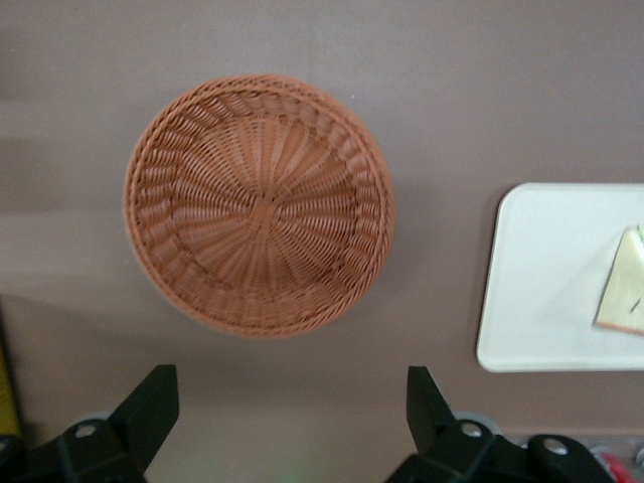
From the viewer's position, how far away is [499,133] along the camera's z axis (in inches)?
18.12

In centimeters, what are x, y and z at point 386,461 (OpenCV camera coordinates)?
(9.8, 33.7, 60.9)

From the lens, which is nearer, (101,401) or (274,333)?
(274,333)

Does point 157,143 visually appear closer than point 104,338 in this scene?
Yes

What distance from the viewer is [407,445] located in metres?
0.601

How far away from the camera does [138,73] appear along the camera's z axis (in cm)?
42.6

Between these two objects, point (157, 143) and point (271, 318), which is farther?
point (271, 318)

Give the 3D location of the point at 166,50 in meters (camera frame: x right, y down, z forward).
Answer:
(-0.171, -0.212, 0.420)

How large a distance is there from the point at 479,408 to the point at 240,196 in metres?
0.465

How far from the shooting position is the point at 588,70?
443 mm

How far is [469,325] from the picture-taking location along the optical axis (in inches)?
21.21

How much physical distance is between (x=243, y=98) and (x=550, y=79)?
34.8 cm

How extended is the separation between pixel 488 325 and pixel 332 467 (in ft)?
1.073

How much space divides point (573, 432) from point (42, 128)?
840 mm

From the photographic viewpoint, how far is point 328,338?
1.762ft

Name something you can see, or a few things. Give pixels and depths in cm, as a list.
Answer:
- sandwich (624,295): 53.0 cm
- basket (259,204): 46.1 cm
- tray (543,282): 52.1 cm

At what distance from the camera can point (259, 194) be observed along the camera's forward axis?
0.458 meters

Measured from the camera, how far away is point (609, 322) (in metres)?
0.542
